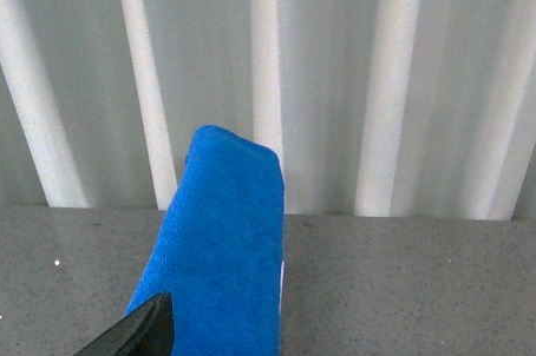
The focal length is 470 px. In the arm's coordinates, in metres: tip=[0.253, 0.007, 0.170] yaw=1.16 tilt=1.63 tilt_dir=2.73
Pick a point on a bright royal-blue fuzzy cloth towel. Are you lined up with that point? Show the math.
Bright royal-blue fuzzy cloth towel: pixel (217, 251)
Spot straight below the gripper: below the image
Offset right in the image ~ -0.077 m
Offset up in the image ~ 0.205 m
Image right, in the arm's axes = (cos(yaw), sin(yaw)) = (cos(1.16), sin(1.16)) = (0.399, 0.917)
Image up, in the arm's axes = (-sin(yaw), cos(yaw)) = (-0.917, 0.399)
Move = offset right * image right + offset up * image up = -0.077 * (0.399, 0.917) + 0.205 * (-0.917, 0.399) = (-0.219, 0.011) m
New position = tip + move = (0.253, 0.007) + (-0.219, 0.011) = (0.034, 0.018) m
Length of the move = sqrt((-0.219)**2 + 0.011**2) = 0.219 m
Lined up (within 0.02 m)? 0.219 >= 0.02, so no
